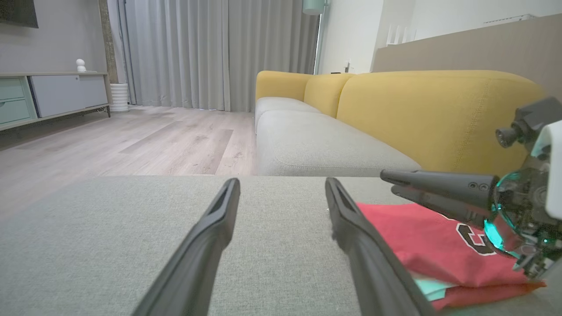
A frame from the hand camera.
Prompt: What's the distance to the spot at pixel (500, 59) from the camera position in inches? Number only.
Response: 31.8

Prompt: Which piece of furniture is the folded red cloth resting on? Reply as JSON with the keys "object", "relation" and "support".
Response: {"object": "folded red cloth", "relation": "on", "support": "sofa"}

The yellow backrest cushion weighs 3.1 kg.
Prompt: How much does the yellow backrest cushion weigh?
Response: 3.1 kg

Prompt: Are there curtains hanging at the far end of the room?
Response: Yes, there are

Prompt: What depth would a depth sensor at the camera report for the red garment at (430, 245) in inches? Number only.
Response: 9.3

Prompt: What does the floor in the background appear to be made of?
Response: Wood or wood-look planks

